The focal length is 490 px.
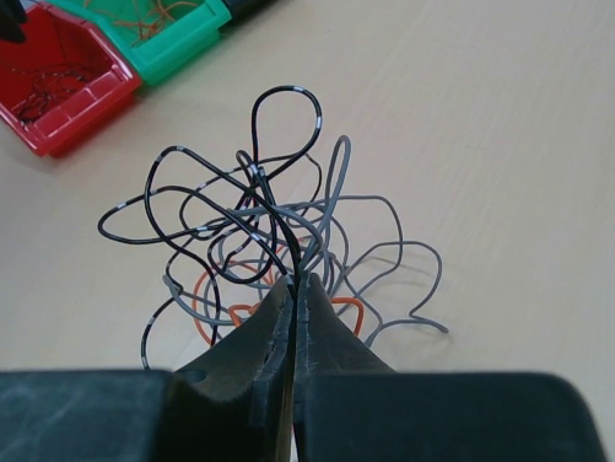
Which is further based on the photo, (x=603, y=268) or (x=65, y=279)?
(x=65, y=279)

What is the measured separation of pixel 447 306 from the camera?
0.28 metres

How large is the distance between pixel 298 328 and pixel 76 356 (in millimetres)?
277

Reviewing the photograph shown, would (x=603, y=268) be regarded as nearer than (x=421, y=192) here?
Yes

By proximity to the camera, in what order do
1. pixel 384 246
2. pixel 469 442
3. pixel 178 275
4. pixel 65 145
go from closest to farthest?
pixel 469 442 < pixel 384 246 < pixel 178 275 < pixel 65 145

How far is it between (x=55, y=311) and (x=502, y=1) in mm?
466

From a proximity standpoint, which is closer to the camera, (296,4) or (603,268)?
(603,268)

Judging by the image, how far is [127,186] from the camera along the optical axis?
421mm

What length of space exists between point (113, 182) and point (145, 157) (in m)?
0.04

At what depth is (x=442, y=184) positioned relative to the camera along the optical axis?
1.089 feet

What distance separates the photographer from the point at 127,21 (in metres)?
0.59

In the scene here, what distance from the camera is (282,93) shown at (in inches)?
17.47

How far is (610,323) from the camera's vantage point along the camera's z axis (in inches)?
9.72

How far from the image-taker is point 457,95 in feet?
1.26

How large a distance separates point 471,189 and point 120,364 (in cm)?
25.5

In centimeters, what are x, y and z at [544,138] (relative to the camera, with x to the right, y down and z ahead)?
(16.6, -6.5, 33.3)

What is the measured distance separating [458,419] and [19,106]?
2.110 feet

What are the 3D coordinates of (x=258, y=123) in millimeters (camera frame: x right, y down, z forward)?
(-43, -95, 427)

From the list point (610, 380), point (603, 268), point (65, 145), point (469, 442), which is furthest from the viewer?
point (65, 145)

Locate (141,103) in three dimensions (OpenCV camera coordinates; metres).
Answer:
(-0.170, -0.130, 0.497)

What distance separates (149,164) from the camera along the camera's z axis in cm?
43.1

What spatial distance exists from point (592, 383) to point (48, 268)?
0.38 meters

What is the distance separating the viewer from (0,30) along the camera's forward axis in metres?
0.43
